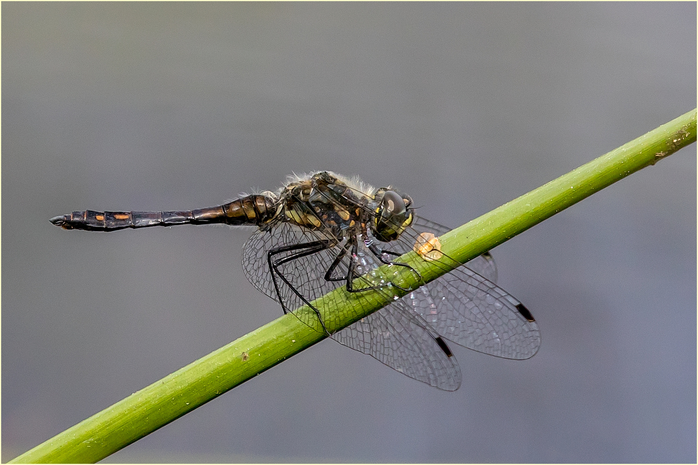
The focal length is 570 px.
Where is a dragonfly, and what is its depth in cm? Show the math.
Location: (354, 258)
Opposite edges: (57, 216), (539, 338)
Apparent size = √((539 − 57)² + (338 − 216)²) = 497 px
True size ≈ 4.2 cm
Distance = focal length × true size ÷ apparent size = 570 × 4.2 ÷ 497 = 4.8 cm
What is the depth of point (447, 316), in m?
0.05
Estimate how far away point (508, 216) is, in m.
0.04
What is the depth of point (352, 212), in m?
0.05
